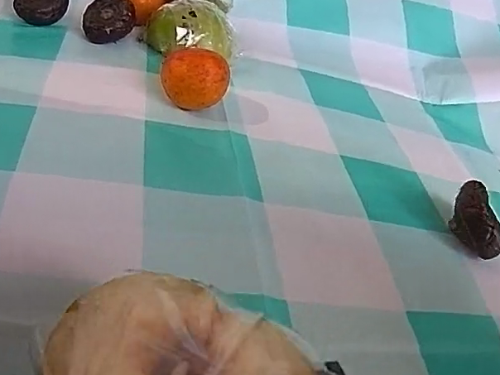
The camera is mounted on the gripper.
Prompt: Is the orange at (196,75) too wide for gripper fingers that max out at 2 inches?
A: Yes
B: No
Response: B: No

Prompt: Relative to the plastic-wrapped half pomelo at (187,22), where is the orange at (196,75) along the camera's left/right, up/down and forward/back axes?
A: 0.2 inches right / 2.1 inches up / 1.8 inches back
B: 0.2 inches right / 2.1 inches down / 1.8 inches back
Response: B: 0.2 inches right / 2.1 inches down / 1.8 inches back

